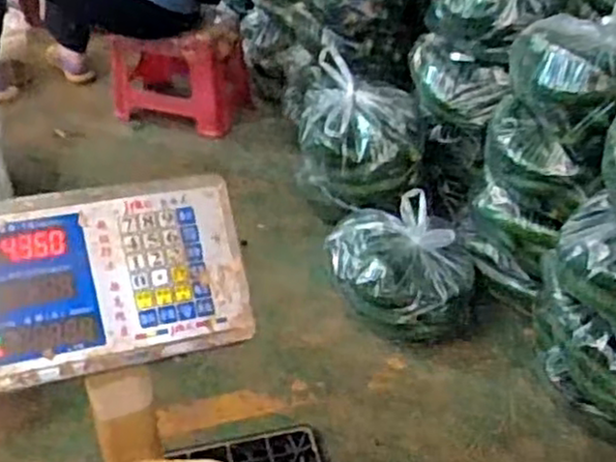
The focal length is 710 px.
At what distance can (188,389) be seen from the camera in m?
1.305

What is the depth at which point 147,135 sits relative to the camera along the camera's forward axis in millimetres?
2146

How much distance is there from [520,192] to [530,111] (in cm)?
15.0

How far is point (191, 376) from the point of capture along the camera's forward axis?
1313mm

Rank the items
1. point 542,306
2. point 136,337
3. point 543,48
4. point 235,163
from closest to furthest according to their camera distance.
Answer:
point 136,337 → point 543,48 → point 542,306 → point 235,163

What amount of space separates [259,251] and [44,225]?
1083 mm

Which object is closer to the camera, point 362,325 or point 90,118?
point 362,325

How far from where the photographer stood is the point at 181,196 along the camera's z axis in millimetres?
624

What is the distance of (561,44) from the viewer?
119.2 centimetres

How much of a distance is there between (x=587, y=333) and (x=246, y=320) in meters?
0.697

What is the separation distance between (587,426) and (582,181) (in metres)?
0.423

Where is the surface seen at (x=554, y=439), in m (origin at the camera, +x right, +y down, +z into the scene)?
(0.439, 0.370, 1.209)

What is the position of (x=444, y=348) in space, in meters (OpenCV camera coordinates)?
(0.279, 0.240, 1.419)

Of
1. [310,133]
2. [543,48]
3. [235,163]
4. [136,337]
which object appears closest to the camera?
[136,337]

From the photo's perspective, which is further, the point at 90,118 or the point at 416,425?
the point at 90,118

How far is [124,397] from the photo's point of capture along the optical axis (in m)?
0.686

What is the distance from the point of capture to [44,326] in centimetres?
57.4

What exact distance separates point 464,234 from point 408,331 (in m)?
0.283

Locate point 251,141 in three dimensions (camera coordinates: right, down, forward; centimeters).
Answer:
(-15.4, -24.6, 205.5)

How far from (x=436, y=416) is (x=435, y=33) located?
86.2cm

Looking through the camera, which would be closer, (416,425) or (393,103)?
(416,425)

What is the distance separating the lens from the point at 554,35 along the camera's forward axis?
1.219 metres

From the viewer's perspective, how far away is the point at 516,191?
1.320 meters
